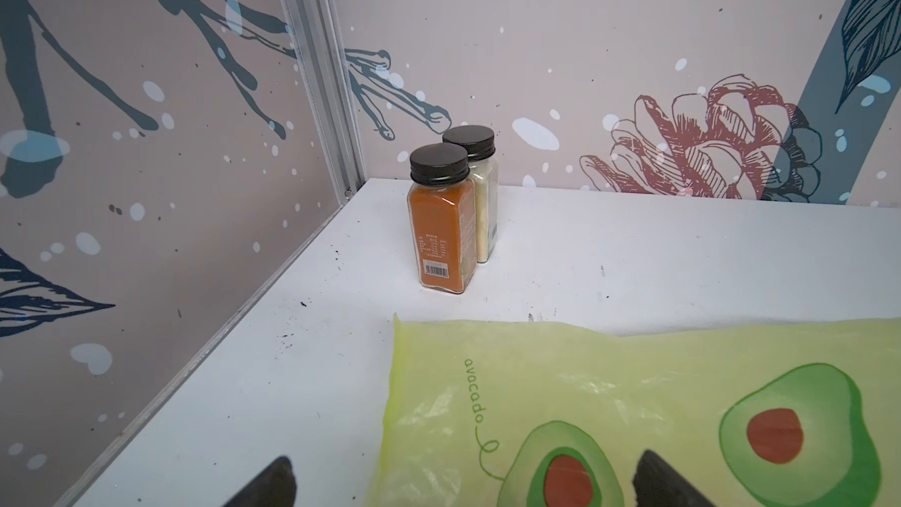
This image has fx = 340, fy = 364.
How far should the hand move laterally to line up with the yellow-green bag seen at [790, 417]? Report lengths in cm.
=> Right: 19.5 centimeters.
Compute the depth of the yellow-green bag seen at [790, 417] in camera coordinates. Report lengths in cm.
=> 19.9 centimeters.
